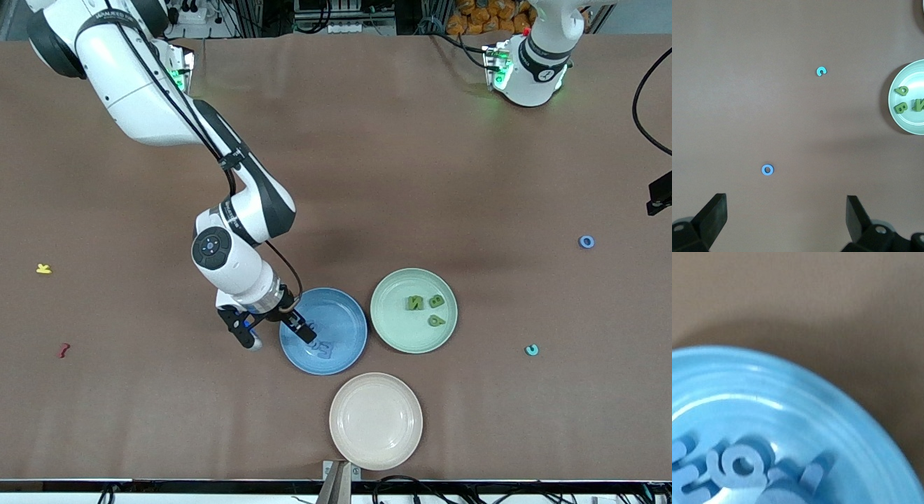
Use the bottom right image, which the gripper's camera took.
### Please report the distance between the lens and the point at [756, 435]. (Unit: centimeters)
20 cm

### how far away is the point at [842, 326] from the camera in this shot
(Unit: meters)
0.19 m

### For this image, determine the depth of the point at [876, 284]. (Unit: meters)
0.18 m

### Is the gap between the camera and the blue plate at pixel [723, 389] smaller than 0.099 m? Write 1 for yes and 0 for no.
0

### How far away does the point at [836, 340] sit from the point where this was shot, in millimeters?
189 mm

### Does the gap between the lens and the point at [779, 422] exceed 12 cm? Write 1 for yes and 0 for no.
1

